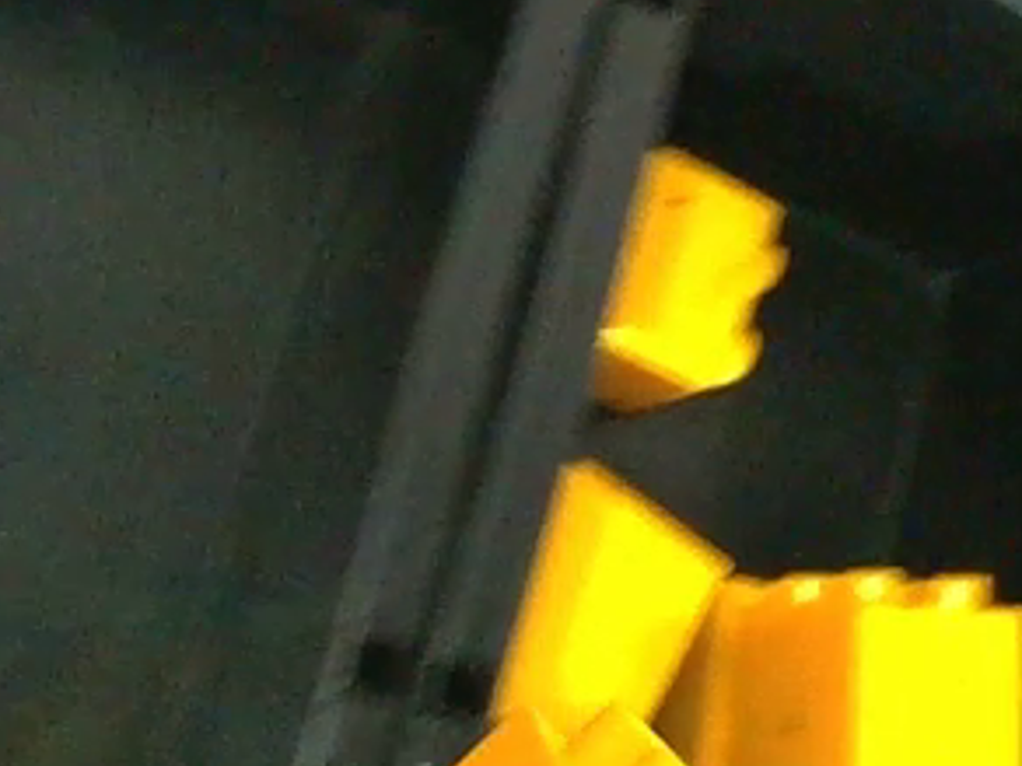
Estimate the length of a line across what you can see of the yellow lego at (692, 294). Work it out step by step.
Real size ≈ 3.8 cm
Edge pixels: (664, 403), (723, 176)
Apparent size = sqrt((723 - 664)^2 + (403 - 176)^2) = 235 px
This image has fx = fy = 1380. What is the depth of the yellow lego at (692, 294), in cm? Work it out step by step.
Distance = focal length * real size / apparent size = 1380 * 3.8 / 235 = 22.3 cm
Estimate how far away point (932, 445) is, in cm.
26.3
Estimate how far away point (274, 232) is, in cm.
22.8
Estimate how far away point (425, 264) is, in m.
0.166
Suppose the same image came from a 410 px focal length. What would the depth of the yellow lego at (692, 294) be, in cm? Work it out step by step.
Distance = focal length * real size / apparent size = 410 * 3.8 / 235 = 6.6 cm
